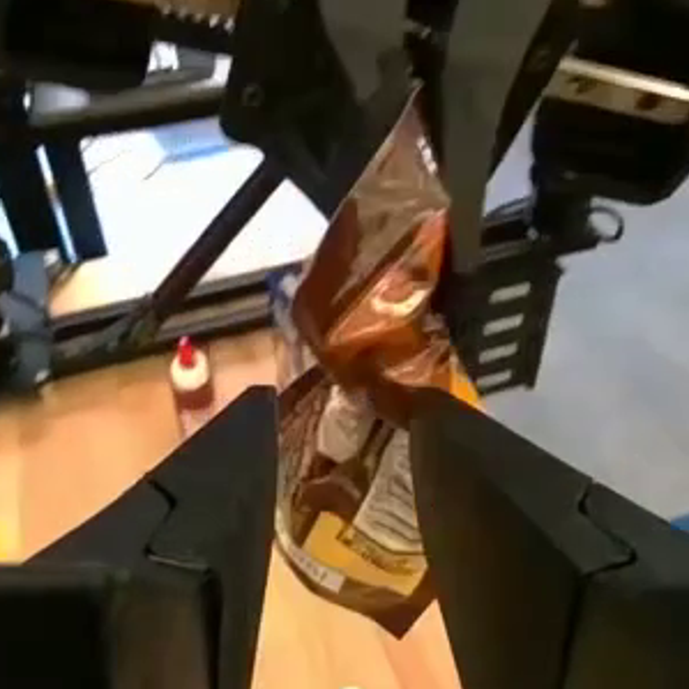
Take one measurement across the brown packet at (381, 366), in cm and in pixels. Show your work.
Actual size ~ 10.5 cm
Edge pixels: (357, 612), (408, 101)
Size in pixels = sqrt((408 - 357)**2 + (612 - 101)**2) = 514 px
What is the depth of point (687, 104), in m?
0.190
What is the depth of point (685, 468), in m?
1.623
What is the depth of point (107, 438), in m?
0.656
